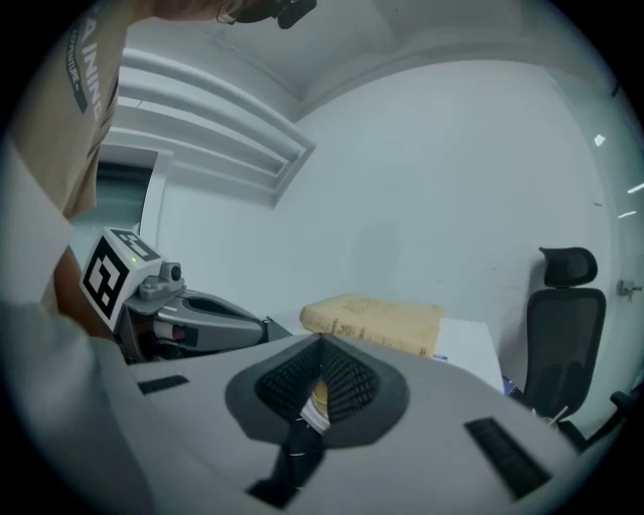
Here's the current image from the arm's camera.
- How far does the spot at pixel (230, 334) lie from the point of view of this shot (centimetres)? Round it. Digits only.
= 12
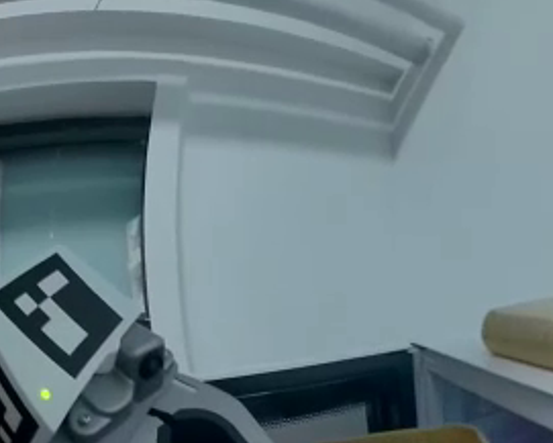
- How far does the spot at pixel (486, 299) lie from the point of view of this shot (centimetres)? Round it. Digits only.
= 80
